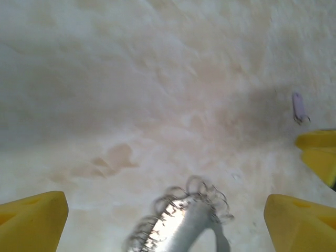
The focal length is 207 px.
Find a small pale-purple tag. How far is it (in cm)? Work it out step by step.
Pixel: (298, 107)
Opposite edges: (293, 93), (302, 121)
Span in the image = sqrt((302 - 293)**2 + (121 - 93)**2) = 29 px
Real span ~ 5.2 cm
Distance from the camera = focal length * real span / span in the image = 207 * 5.2 / 29 = 37.1 cm
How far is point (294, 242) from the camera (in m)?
0.074
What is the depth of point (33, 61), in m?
0.181
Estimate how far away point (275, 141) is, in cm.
31.7
